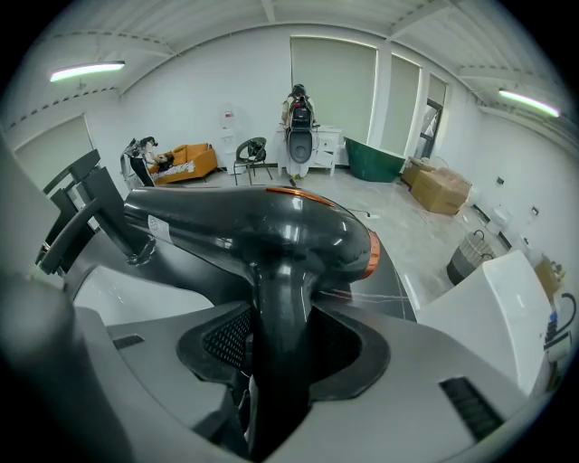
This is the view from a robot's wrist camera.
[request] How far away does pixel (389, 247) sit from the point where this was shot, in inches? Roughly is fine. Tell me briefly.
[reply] The range from the camera to pixel (389, 247) is 43 in.
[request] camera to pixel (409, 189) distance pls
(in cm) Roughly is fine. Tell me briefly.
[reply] The camera sees pixel (409, 189) at a depth of 199 cm.
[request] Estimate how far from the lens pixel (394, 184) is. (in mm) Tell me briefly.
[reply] Relative to the camera, pixel (394, 184) sits at a depth of 2098 mm.
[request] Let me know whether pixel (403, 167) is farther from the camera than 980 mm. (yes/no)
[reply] Yes.
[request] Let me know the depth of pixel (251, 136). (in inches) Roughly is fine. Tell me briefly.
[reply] Pixel (251, 136) sits 88 in from the camera.
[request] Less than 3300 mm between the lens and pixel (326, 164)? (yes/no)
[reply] Yes.
